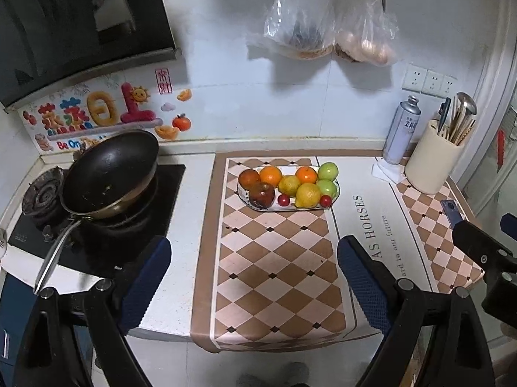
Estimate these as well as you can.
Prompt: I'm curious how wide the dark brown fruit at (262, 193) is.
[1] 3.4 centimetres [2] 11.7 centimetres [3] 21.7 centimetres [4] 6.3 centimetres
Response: [4]

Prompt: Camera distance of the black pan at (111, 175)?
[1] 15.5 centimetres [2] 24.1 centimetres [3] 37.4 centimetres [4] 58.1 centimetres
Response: [4]

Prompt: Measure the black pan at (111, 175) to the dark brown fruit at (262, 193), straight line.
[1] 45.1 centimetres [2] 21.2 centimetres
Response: [1]

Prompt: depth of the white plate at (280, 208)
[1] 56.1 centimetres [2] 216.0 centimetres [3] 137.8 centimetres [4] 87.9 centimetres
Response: [1]

